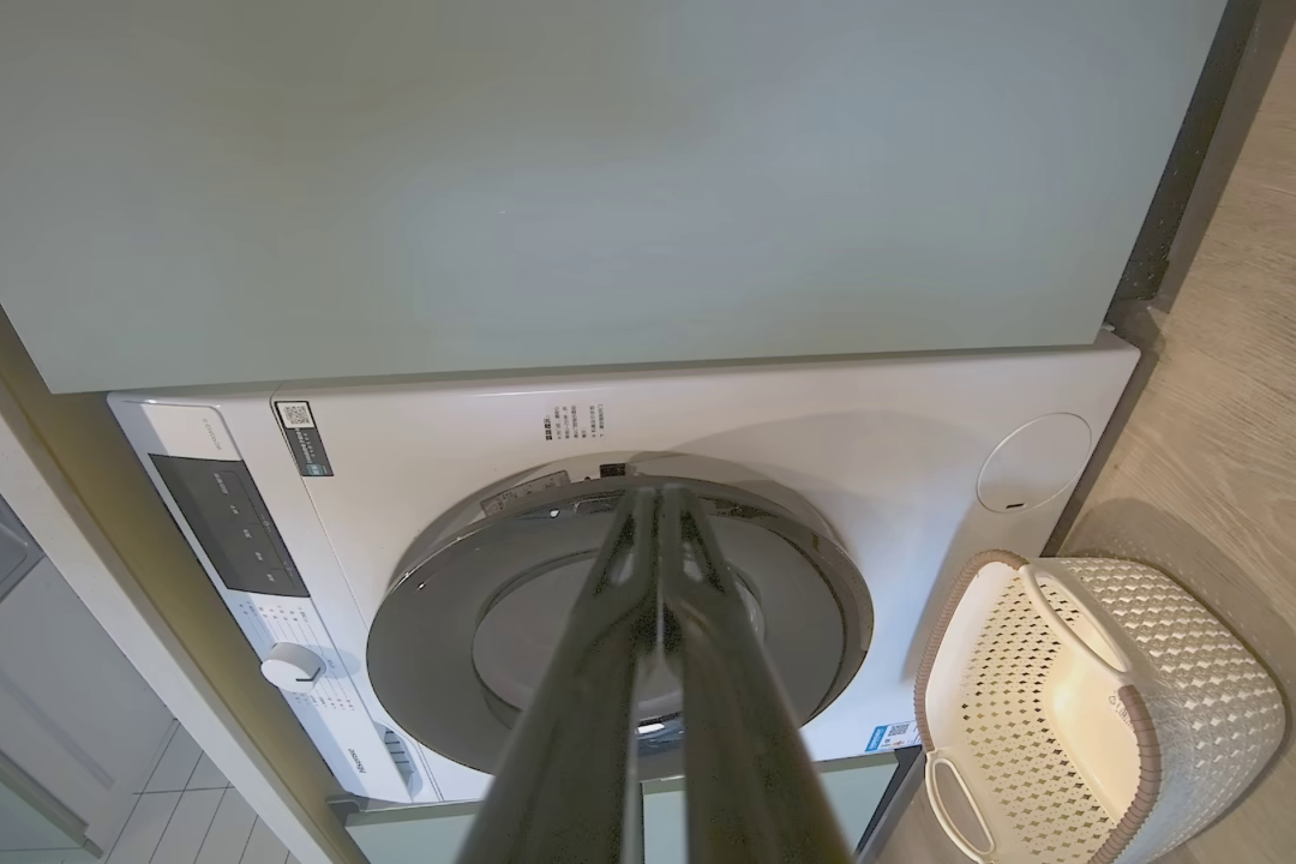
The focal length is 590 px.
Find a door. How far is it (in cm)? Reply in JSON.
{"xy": [475, 624], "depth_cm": 52.7}
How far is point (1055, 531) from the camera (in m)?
0.59
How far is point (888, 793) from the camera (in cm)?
85.7
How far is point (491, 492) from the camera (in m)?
0.46
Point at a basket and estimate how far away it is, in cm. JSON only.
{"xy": [1195, 671], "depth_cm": 38.1}
